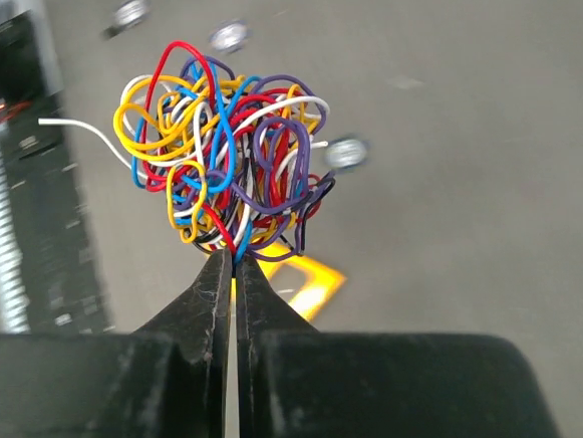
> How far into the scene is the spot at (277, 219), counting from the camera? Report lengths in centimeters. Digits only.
14.8
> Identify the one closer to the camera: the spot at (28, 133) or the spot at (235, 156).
spot at (235, 156)
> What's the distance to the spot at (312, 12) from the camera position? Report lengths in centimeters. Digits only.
48.2
